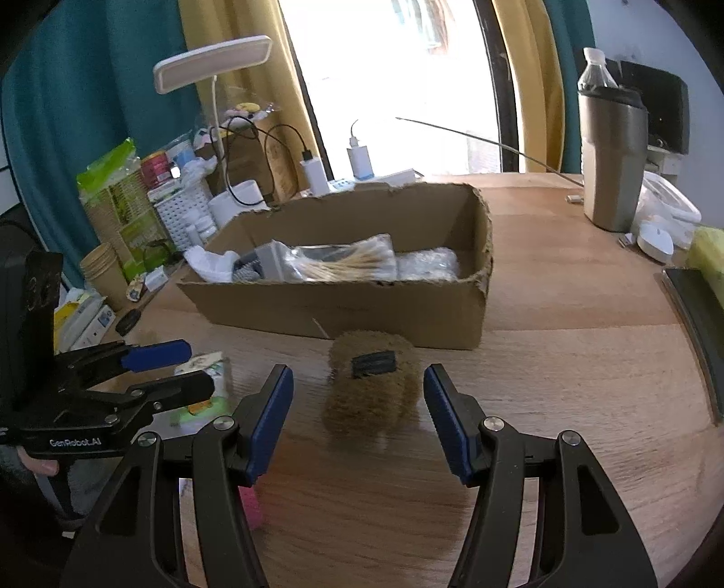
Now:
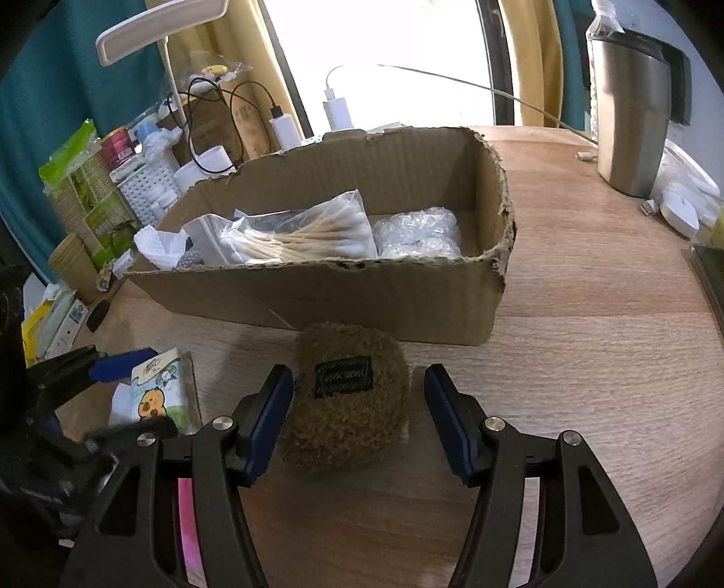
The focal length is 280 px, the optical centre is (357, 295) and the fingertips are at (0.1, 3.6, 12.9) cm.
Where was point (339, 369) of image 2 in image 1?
[371, 360]
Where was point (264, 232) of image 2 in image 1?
[314, 260]
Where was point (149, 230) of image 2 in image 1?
[198, 249]
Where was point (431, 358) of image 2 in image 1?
[434, 358]
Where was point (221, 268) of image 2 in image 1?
[280, 283]
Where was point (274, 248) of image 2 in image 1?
[323, 272]
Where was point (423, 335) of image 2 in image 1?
[430, 341]
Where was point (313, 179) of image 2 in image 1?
[346, 220]
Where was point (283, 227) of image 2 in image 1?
[329, 257]
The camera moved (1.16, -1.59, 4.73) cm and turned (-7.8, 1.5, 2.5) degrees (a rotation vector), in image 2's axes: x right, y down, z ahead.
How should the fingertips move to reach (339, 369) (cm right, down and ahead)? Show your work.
Match in image 1: (371, 360)
Lens distortion: small
Corrected for the turn = (371, 360) rotated by (7.8, -1.5, -2.5) degrees = (365, 320)
Disparity in y = 320 − 369 = -49 px
Pixels from centre = 320 − 295 = 25 px
Depth = (focal length × move down − pixels from centre × move ahead) ÷ disparity = (280 × (-1.59) − 25 × 4.73) ÷ (-49) = (-445.2 − 118.25) ÷ (-49) = -563.45 ÷ (-49) = 11.5 cm
Right of the camera = (x − centre x) × depth ÷ focal length = (339 − 357) × 11.5 ÷ 280 = -0.7 cm
Down from the camera = (y − centre y) × depth ÷ focal length = (369 − 295) × 11.5 ÷ 280 = 3.0 cm
From the fingertips = (right, down, depth) − fingertips = (-0.7, 3.0, 11.5) − (0.1, 3.6, 12.9) = (-0.8, -0.6, -1.4) cm
Between the fingers? yes
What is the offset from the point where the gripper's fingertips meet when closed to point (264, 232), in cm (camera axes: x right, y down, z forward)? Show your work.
Match in image 1: (314, 260)
Lens distortion: too large to triangulate
Estimated depth ≈ 12.8 cm
Right of the camera ≈ -4.5 cm
Down from the camera ≈ -3.1 cm
From the fingertips = (right, down, depth) − fingertips = (-4.5, -3.1, 12.8) − (0.1, 3.6, 12.9) = (-4.6, -6.7, -0.1) cm
Between the fingers? no
